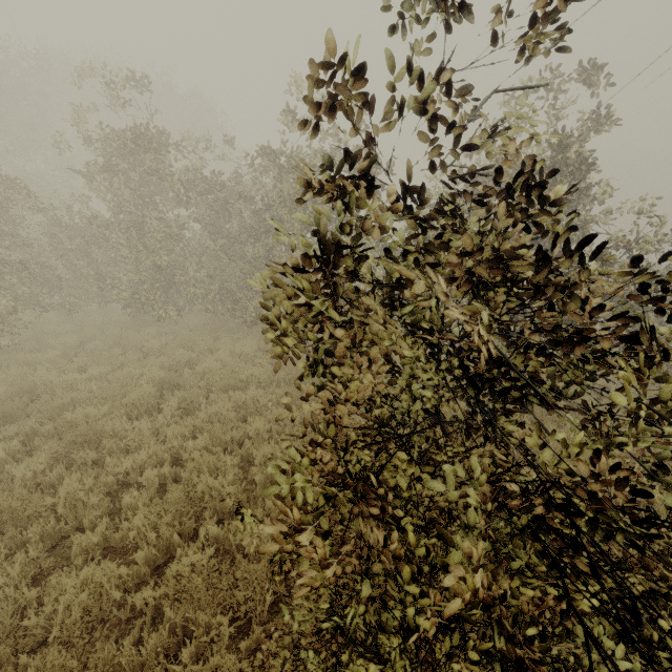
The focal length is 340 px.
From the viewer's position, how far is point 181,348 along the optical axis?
10102mm

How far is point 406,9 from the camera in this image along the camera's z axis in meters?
1.47

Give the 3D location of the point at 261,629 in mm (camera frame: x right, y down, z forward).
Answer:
(-758, 3004, 3439)

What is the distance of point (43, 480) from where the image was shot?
4.95 m

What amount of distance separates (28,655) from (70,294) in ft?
39.2

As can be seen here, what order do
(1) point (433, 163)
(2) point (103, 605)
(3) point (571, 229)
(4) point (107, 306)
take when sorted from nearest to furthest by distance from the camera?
(3) point (571, 229)
(1) point (433, 163)
(2) point (103, 605)
(4) point (107, 306)

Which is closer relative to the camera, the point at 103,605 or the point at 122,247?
the point at 103,605

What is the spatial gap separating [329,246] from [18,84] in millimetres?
26238

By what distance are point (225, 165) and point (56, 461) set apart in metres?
32.4

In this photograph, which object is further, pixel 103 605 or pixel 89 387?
pixel 89 387

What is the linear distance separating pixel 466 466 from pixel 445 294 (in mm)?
1084

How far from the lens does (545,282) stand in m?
1.26

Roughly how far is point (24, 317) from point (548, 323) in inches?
483

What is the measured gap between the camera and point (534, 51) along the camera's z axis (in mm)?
1756

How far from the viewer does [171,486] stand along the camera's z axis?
5.14 meters

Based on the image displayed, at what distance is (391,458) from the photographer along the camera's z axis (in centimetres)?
150

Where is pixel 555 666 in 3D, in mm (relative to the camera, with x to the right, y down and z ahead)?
(1278, 1919, 1952)

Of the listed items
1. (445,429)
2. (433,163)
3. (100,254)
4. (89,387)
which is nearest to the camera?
(433,163)

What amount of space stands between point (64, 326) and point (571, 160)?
14390mm

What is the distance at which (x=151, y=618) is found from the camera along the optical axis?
3.61m

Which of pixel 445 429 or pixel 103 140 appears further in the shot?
pixel 103 140

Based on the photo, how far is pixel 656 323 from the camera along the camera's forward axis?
8.86 m
